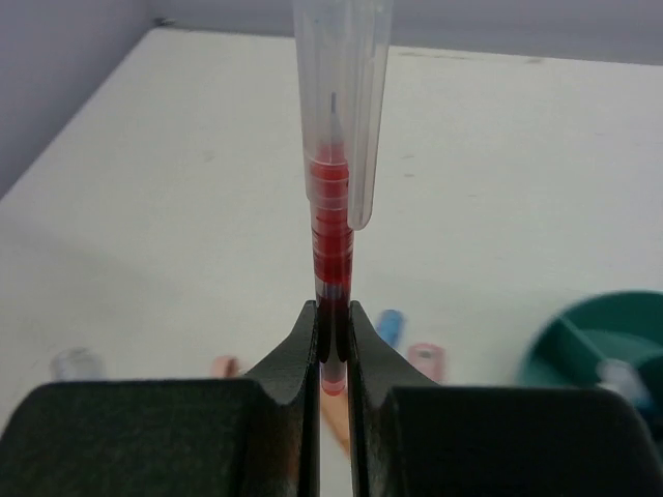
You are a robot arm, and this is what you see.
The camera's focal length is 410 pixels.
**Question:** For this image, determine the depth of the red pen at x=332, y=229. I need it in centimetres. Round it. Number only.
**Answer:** 9

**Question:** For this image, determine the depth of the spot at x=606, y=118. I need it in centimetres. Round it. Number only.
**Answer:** 42

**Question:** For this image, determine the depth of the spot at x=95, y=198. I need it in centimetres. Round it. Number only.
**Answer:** 54

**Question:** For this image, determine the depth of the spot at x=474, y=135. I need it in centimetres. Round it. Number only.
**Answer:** 45

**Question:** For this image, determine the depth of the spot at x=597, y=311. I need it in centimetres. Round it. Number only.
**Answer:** 26

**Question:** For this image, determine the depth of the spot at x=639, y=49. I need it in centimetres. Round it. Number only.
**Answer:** 46

